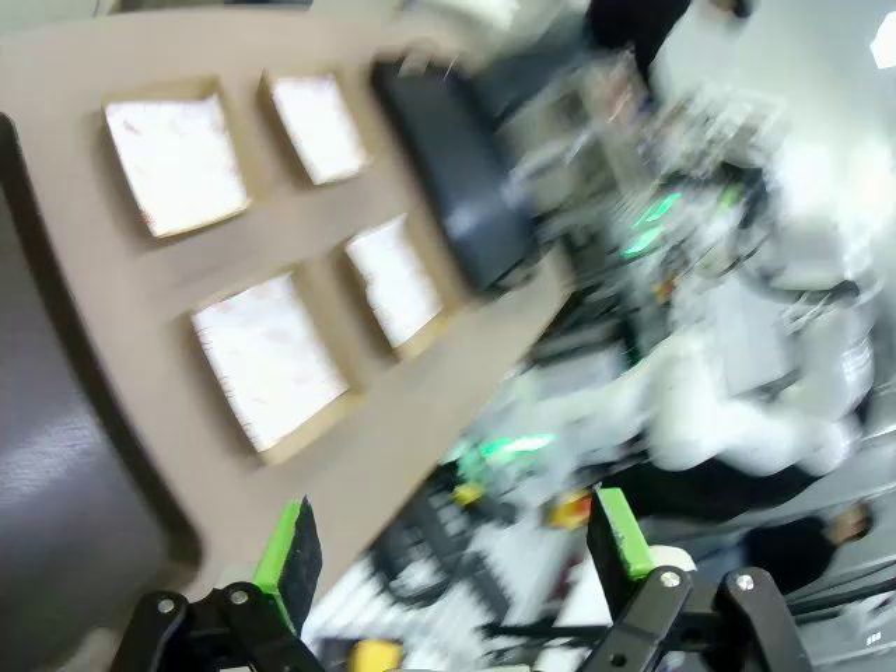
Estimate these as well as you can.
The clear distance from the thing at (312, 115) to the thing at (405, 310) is 6.4cm.
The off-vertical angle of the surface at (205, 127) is 89°.
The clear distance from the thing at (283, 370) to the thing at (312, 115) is 10.2cm.
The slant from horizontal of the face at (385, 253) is 3°.
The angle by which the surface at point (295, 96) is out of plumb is 87°.
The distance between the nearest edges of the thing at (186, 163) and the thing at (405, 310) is 10.9cm.
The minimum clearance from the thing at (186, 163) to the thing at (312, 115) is 4.4cm.
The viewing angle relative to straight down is 54°.
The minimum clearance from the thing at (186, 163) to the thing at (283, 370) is 6.1cm.
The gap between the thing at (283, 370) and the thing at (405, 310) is 5.4cm.
